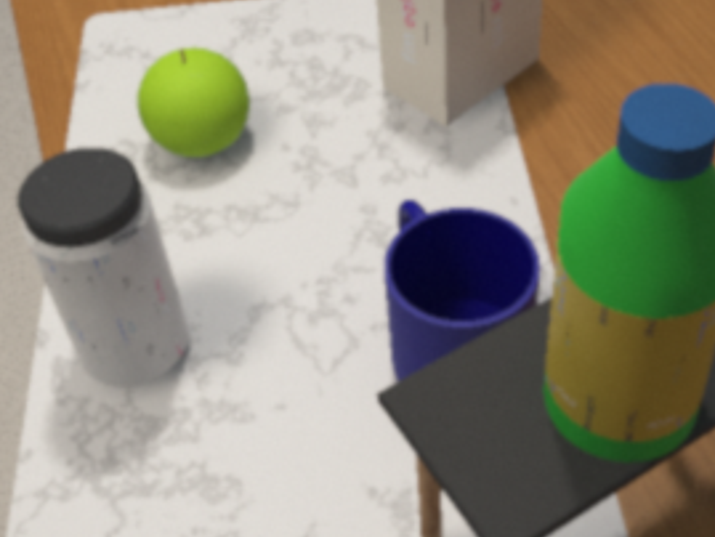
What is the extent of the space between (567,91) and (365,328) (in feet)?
0.823

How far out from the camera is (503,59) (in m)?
0.754

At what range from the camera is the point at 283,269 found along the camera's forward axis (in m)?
0.675

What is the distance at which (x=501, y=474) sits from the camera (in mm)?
414

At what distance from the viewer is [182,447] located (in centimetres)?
59.8

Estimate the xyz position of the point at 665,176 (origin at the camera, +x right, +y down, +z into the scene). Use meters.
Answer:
(0.092, -0.027, 0.318)

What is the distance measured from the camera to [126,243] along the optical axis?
1.781 feet

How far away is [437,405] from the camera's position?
436 mm

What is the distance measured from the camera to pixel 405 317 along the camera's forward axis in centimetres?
55.3

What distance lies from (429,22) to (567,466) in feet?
1.197

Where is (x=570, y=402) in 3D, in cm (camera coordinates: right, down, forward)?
(8.0, 5.0, 40.3)

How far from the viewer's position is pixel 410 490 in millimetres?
571

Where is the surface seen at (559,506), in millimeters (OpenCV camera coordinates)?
(75, 88, 403)

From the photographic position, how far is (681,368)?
369 mm
